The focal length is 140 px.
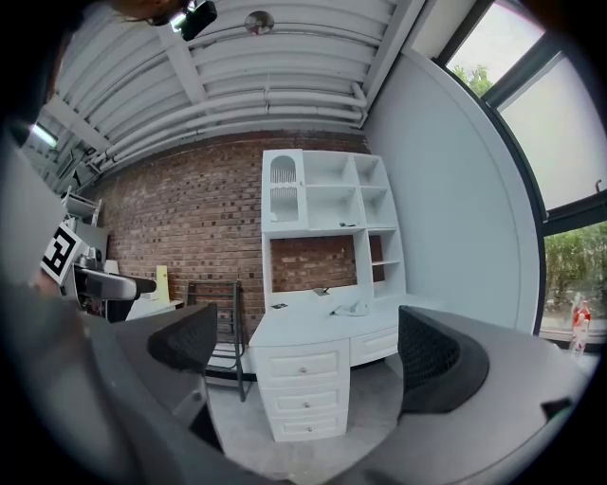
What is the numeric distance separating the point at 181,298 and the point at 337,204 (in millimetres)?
1687

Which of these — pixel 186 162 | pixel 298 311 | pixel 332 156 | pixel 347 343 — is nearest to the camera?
pixel 347 343

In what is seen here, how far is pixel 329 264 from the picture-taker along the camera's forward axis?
47.79 inches

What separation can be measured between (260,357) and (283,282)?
71.0 centimetres

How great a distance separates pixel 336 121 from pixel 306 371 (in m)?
2.08

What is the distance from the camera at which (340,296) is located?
106.1 cm

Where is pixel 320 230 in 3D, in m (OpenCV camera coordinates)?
(0.115, -0.062, 0.949)

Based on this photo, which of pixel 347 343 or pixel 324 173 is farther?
pixel 324 173

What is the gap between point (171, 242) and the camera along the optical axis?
1107 millimetres

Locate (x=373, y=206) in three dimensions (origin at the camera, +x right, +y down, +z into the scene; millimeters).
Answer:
(657, -318, 1235)

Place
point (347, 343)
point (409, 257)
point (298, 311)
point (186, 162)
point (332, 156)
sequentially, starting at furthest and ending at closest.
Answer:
point (186, 162) > point (332, 156) > point (409, 257) > point (298, 311) > point (347, 343)

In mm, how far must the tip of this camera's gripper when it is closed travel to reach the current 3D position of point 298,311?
826

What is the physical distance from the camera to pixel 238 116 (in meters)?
1.10

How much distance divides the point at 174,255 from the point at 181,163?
1.07 meters

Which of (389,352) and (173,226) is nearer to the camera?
(389,352)

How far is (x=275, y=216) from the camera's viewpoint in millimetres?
916

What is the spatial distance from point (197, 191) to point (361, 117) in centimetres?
191.7

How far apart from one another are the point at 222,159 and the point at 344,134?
1.46 meters

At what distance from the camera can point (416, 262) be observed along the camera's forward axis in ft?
2.87

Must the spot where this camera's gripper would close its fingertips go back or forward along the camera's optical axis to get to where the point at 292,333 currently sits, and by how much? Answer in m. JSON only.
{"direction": "forward", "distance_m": 0.440}

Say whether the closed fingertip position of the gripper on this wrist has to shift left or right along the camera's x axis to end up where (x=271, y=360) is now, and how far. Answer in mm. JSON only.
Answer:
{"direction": "left", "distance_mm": 116}

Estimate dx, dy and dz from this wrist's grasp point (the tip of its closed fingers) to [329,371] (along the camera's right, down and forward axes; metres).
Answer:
(0.119, 0.503, 0.361)

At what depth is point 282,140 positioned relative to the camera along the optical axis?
1.39 m

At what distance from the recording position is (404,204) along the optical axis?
3.244 feet

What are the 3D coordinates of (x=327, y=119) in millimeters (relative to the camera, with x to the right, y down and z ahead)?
(273, -1329, 1288)

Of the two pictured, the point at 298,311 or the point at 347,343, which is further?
the point at 298,311

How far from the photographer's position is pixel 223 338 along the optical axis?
0.99 metres
